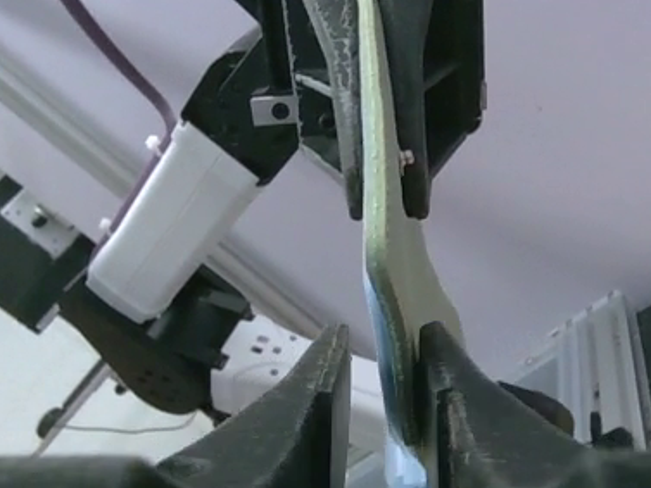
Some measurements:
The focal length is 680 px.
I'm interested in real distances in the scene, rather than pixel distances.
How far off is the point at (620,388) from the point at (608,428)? 4.6 cm
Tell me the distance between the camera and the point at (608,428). 58.8 cm
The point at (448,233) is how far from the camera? 74.1 cm
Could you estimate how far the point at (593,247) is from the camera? 69.8 cm
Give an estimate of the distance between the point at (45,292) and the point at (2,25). 60.4 cm
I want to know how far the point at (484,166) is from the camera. 68.4 cm
